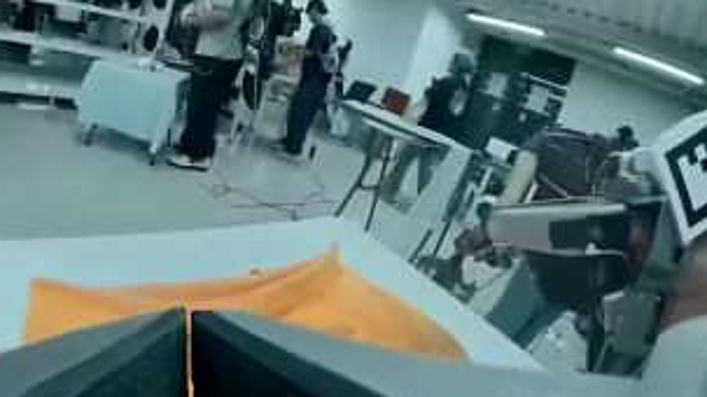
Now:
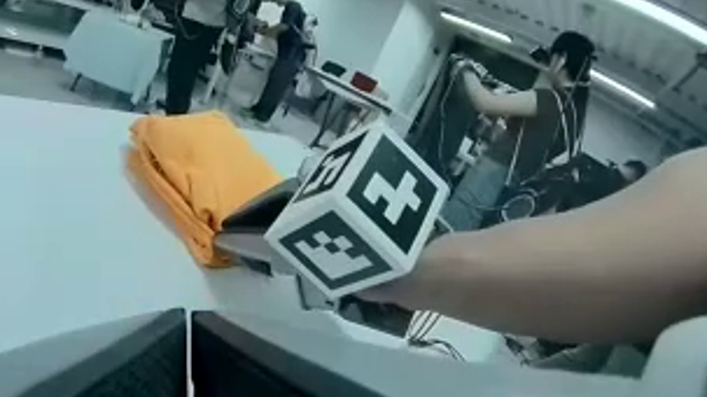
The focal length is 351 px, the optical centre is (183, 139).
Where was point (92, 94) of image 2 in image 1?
[110, 144]
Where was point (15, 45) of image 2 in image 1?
[27, 100]
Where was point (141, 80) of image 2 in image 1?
[159, 124]
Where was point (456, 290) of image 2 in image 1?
moved
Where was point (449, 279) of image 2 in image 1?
moved
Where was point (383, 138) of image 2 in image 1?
moved
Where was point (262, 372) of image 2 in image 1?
on the gripper
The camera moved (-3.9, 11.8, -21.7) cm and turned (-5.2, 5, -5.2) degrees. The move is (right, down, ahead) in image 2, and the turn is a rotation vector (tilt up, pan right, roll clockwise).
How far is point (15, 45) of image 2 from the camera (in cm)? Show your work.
Same point in image 1: (27, 100)
Lens distortion: too large to triangulate
Depth ≈ 330.1 cm
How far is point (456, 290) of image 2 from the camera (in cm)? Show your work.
Same point in image 1: it moved, so can't triangulate
Depth ≈ 18.7 cm
